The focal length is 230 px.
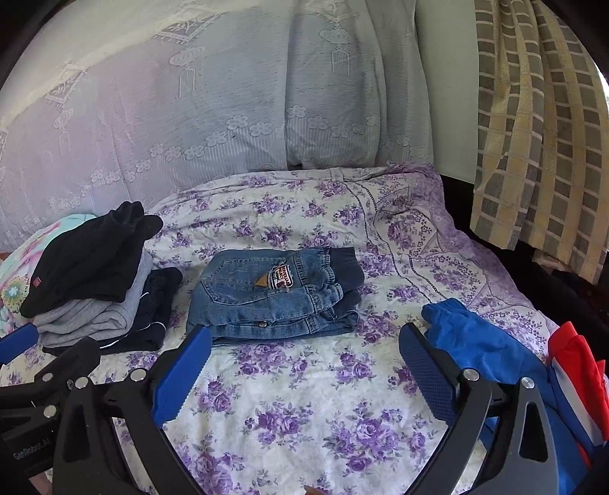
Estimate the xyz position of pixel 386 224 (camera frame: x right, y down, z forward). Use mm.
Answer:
(185, -81, 515)

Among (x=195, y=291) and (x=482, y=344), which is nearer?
(x=482, y=344)

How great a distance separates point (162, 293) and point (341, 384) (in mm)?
311

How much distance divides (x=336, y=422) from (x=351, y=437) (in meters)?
0.02

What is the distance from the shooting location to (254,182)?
0.53 m

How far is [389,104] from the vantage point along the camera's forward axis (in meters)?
0.54

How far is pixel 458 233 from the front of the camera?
43.3 cm

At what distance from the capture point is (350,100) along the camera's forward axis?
49.4 centimetres

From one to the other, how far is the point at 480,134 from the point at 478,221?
18.1 cm

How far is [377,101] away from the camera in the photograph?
1.691 feet

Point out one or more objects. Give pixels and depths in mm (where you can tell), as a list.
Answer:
- purple-flowered sheet [305,411]: 206 mm
- checked curtain [541,133]

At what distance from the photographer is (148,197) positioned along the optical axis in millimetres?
521

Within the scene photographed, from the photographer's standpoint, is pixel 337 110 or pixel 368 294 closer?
pixel 368 294

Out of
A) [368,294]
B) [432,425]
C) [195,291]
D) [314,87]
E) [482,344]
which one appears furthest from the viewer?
[314,87]

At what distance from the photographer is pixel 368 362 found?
0.849 ft

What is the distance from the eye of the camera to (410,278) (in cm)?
40.8

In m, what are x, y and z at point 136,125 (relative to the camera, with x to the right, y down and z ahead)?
(-0.447, -0.354, 0.422)

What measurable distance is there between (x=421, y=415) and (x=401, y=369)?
0.222 ft
